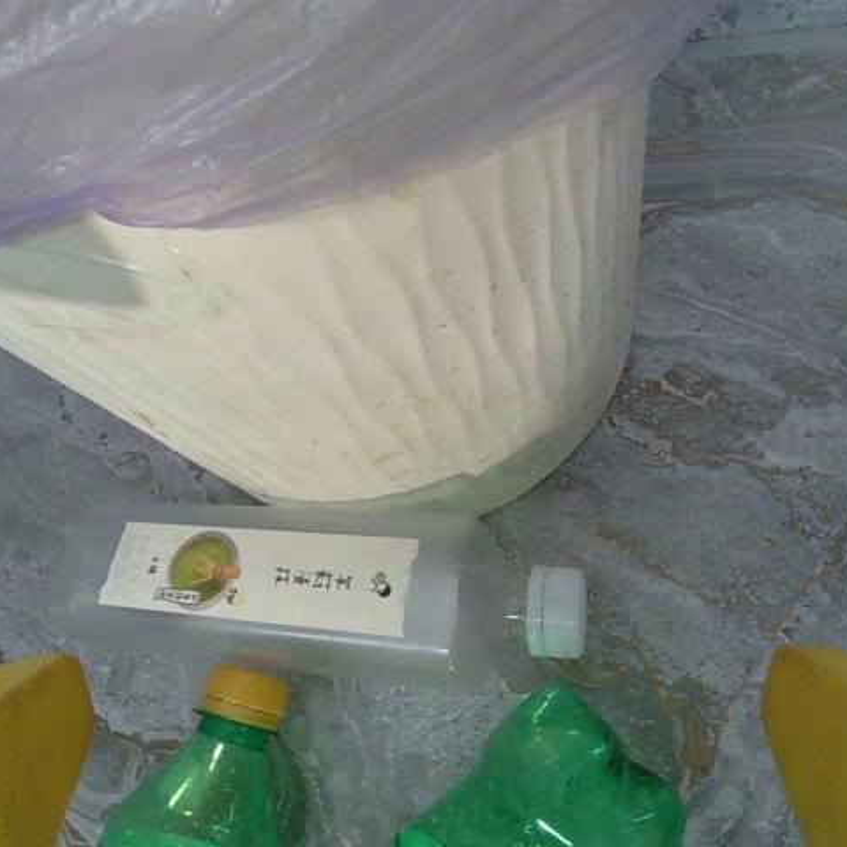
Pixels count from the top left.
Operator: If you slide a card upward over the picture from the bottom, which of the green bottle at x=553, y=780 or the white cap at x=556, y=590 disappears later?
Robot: the white cap
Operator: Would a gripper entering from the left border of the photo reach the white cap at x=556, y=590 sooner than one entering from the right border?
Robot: no
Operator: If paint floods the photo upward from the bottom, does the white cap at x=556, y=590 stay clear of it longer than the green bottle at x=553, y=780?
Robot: yes
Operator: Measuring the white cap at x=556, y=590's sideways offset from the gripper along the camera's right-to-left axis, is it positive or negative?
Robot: negative
